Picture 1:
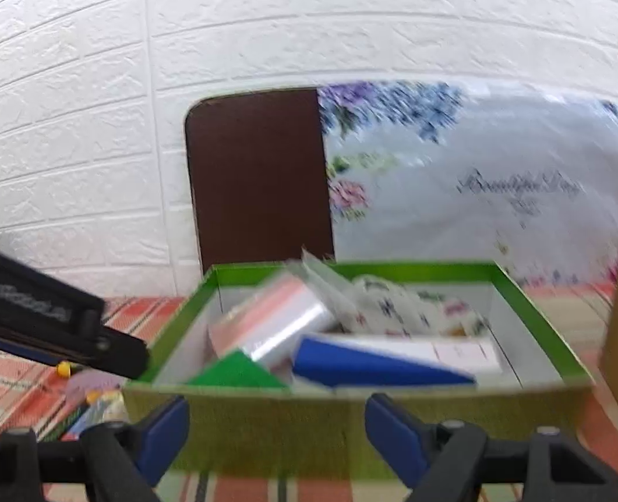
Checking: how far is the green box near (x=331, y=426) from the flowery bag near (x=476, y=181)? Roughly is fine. About 377mm, straight-line.
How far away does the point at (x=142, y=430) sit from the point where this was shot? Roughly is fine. It's about 92mm away.
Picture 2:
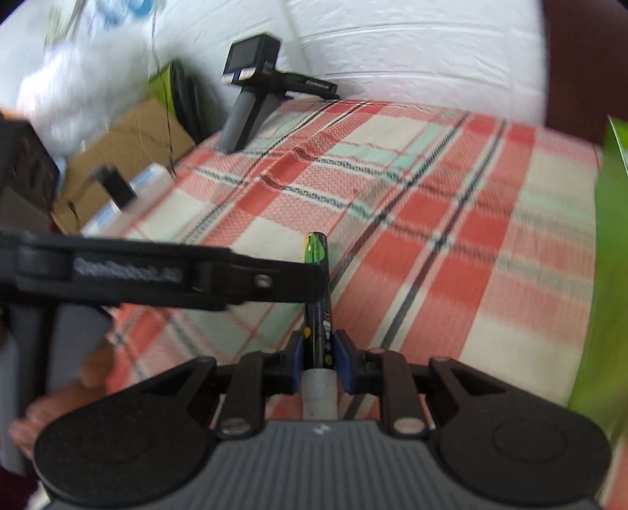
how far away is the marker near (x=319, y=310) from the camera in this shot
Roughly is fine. The camera is 134mm from the marker near (x=319, y=310).
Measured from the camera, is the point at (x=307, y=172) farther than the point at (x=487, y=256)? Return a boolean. true
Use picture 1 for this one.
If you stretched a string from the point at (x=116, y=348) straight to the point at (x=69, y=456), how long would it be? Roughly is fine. Roughly 64mm in a straight line.
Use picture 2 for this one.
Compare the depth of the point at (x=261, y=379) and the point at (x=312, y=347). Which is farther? Looks like the point at (x=312, y=347).
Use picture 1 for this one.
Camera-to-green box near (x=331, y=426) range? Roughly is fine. Approximately 216mm.
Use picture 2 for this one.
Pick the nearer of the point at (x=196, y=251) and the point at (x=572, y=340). The point at (x=196, y=251), it seems.
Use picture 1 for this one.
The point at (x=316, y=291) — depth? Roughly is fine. Around 342mm.
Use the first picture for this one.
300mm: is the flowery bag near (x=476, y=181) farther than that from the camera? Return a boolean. true
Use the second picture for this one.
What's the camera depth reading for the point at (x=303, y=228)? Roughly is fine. That's 231mm.
